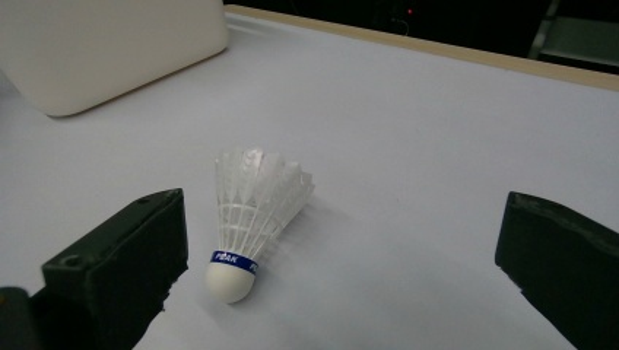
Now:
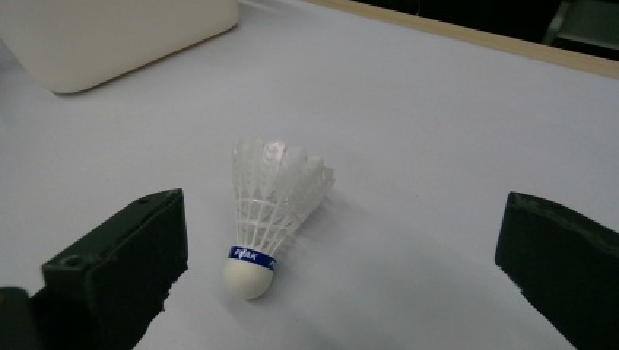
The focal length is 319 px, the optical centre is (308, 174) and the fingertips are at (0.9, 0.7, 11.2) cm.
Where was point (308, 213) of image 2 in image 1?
[289, 218]
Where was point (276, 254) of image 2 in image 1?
[258, 258]
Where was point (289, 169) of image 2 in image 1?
[268, 175]
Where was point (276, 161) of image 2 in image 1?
[255, 167]
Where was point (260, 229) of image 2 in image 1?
[241, 233]
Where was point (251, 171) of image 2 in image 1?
[232, 177]
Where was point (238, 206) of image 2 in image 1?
[220, 212]
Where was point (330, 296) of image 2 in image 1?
[312, 298]
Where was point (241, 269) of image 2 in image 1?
[222, 272]
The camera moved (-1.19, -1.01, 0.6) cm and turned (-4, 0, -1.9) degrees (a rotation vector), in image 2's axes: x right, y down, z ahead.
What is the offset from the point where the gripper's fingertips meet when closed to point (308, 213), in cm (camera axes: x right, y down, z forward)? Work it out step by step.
Match in image 1: (289, 218)
Lens distortion: small
Corrected for the turn = (289, 218) rotated by (4, 0, 1.9) degrees = (288, 195)
Shift in x = 288 - 308 = -20 px
Pixels from centre = 288 - 308 = -20 px
Depth = (focal length * move right - pixels from centre * move ahead) / shift = (319 * (-1.19) - (-20) * 0.6) / (-20) = (-379.61 - (-12)) / (-20) = -367.61 / (-20) = 18.4 cm
Right of the camera = (x - centre x) * depth / focal length = (308 - 308) * 18.4 / 319 = 0.0 cm
Down from the camera = (y - centre y) * depth / focal length = (213 - 174) * 18.4 / 319 = 2.2 cm
From the fingertips = (right, down, depth) - fingertips = (0.0, 2.2, 18.4) - (0.9, 0.7, 11.2) = (-0.9, 1.5, 7.2) cm
Is that point where the fingertips would close? no
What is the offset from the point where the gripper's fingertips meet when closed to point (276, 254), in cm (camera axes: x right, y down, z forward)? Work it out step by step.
Match in image 1: (258, 258)
Lens distortion: small
Corrected for the turn = (258, 258) rotated by (4, 0, 1.9) degrees = (256, 233)
Shift in y = 233 - 254 = -21 px
Pixels from centre = 233 - 174 = 59 px
Depth = (focal length * move down - pixels from centre * move ahead) / shift = (319 * (-1.01) - 59 * 0.6) / (-21) = (-322.19 - 35.4) / (-21) = -357.59 / (-21) = 17.0 cm
Right of the camera = (x - centre x) * depth / focal length = (276 - 308) * 17.0 / 319 = -1.7 cm
Down from the camera = (y - centre y) * depth / focal length = (254 - 174) * 17.0 / 319 = 4.3 cm
From the fingertips = (right, down, depth) - fingertips = (-1.7, 4.3, 17.0) - (0.9, 0.7, 11.2) = (-2.6, 3.6, 5.8) cm
Is that point where the fingertips would close? no
